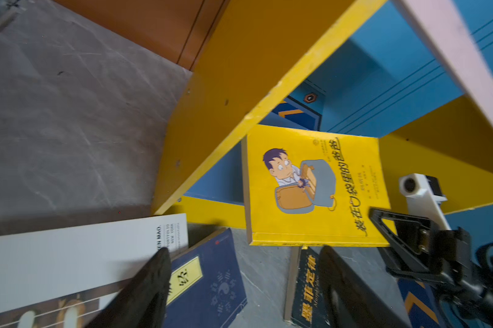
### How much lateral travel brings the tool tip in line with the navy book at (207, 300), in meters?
0.057 meters left.

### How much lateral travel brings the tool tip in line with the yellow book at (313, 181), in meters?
0.096 meters right.

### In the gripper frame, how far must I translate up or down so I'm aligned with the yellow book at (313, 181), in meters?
Go 0.088 meters down.

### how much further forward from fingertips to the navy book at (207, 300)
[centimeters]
About 12.1 centimeters.

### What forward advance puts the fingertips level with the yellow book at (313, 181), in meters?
About 0.169 meters along the axis.

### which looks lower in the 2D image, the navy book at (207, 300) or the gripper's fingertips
In the 2D image, the navy book at (207, 300) appears lower than the gripper's fingertips.

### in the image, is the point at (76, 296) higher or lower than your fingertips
The point at (76, 296) is lower in the image.

